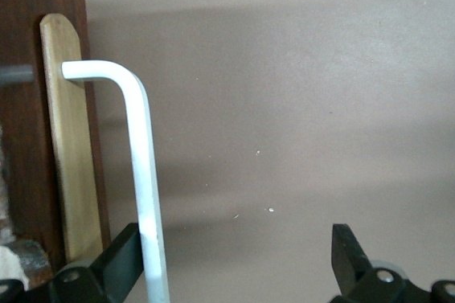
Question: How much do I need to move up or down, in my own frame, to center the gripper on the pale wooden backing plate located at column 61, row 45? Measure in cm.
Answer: Up: 9.9 cm

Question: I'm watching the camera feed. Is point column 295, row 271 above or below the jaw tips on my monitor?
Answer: Below

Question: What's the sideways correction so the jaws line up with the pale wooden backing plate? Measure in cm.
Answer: Left: 8.0 cm

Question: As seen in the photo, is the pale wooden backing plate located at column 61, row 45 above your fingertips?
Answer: Yes

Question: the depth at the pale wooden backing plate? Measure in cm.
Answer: 14.1 cm

